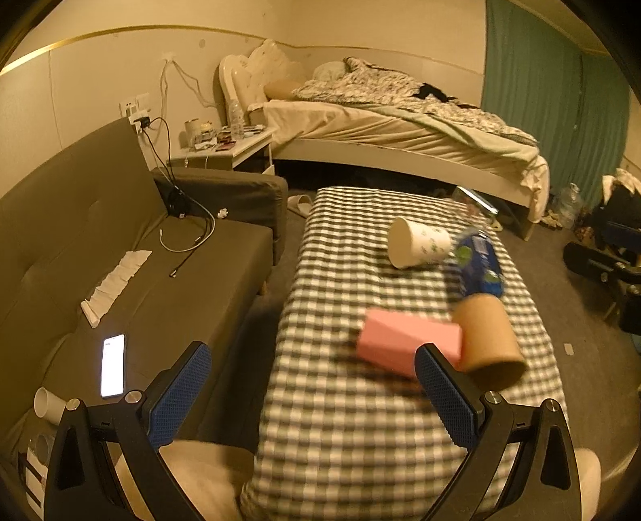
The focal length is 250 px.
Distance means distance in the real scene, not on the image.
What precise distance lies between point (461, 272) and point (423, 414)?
0.198 m

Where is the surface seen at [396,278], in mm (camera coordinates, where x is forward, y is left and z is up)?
(338, -107, -25)

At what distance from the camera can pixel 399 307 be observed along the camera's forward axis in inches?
11.78

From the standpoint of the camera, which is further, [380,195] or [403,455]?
[380,195]

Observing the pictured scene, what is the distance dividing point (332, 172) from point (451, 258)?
1.350 metres

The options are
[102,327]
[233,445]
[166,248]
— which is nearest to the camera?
[102,327]

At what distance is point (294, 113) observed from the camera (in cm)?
125.4

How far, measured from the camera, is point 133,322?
481mm

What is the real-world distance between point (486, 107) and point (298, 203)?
2.518 meters

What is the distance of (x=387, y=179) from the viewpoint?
5.000 ft

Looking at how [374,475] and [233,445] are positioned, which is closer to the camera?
[374,475]

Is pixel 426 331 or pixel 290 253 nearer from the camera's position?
pixel 426 331

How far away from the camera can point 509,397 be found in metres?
0.195

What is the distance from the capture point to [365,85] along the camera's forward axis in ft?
4.699

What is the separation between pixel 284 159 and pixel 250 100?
0.475 metres

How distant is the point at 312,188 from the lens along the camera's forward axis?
162.8 cm

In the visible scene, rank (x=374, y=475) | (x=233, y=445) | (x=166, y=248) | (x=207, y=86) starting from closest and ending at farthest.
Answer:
(x=374, y=475), (x=233, y=445), (x=166, y=248), (x=207, y=86)

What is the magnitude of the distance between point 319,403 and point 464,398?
0.178 meters

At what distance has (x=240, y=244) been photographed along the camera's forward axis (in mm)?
712

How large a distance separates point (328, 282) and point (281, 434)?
0.647 feet

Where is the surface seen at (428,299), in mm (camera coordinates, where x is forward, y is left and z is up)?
(311, -146, -50)

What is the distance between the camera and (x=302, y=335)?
26.8cm

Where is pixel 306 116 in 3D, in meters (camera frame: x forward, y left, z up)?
(1.252, 0.074, 0.826)
